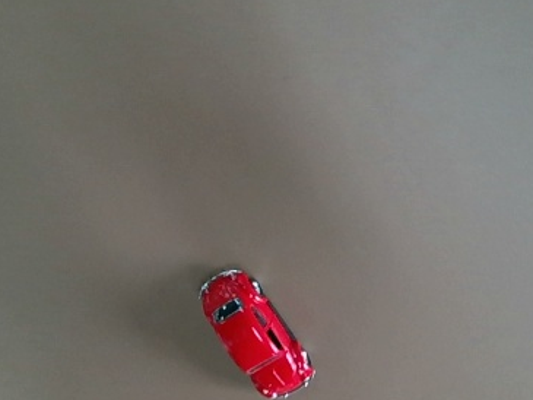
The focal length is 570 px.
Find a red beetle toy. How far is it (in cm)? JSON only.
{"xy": [257, 336], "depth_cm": 42.0}
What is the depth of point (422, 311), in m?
0.434
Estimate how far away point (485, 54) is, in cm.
38.5
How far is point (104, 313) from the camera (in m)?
0.464
